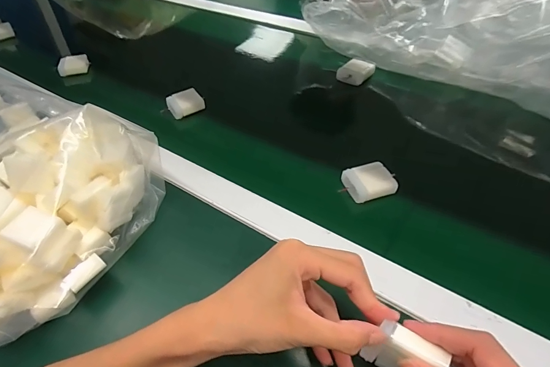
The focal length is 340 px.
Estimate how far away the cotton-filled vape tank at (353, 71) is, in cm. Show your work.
Edges: (336, 71), (374, 71)
Actual size ≈ 6.2 cm
Size in the image = 374 - 336 = 38 px
Depth = focal length × actual size / size in the image = 340 × 6.2 / 38 = 55.5 cm
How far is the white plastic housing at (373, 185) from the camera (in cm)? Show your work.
Edges: (345, 189), (393, 175)
Actual size ≈ 5.7 cm
Size in the image = √((393 - 345)² + (189 - 175)²) = 50 px
Depth = focal length × actual size / size in the image = 340 × 5.7 / 50 = 38.8 cm
